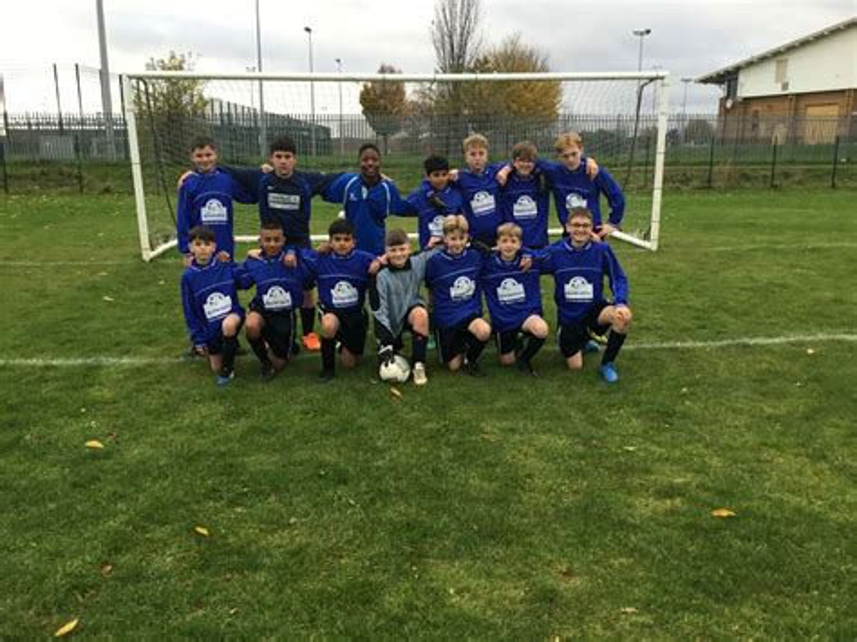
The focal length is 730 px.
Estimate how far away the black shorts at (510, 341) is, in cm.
550.4
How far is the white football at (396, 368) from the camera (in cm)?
517.2
